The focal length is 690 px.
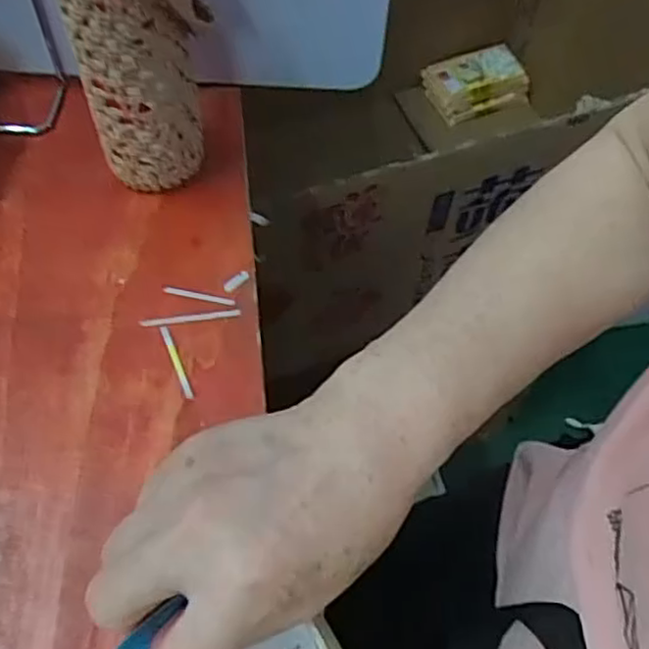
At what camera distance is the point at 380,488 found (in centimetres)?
25.8

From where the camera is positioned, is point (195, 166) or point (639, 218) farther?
point (195, 166)

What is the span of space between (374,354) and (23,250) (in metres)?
0.215

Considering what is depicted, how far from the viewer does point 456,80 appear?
1.004 m

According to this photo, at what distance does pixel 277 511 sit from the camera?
24.1 cm

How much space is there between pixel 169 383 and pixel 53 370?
0.190ft

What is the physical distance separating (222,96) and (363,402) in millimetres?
260

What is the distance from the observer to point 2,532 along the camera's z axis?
0.298m

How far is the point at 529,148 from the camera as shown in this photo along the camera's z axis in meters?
0.595

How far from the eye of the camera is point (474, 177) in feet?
1.993

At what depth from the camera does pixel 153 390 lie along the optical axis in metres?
0.336

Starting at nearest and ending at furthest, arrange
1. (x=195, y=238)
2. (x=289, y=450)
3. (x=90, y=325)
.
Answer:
(x=289, y=450), (x=90, y=325), (x=195, y=238)

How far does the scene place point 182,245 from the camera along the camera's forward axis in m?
0.386

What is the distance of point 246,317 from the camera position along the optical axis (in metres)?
0.362

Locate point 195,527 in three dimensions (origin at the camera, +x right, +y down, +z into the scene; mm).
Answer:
(-44, 70, 236)

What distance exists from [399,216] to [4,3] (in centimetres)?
34.4

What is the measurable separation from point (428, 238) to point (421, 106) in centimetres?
42.6

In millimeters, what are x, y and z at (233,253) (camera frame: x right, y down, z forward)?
(-50, -39, 379)

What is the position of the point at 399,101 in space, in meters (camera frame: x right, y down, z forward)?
(0.112, -0.333, 1.022)

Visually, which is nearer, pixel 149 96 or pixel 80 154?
pixel 149 96

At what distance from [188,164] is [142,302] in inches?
3.52

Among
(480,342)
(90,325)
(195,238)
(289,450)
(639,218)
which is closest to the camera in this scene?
(289,450)
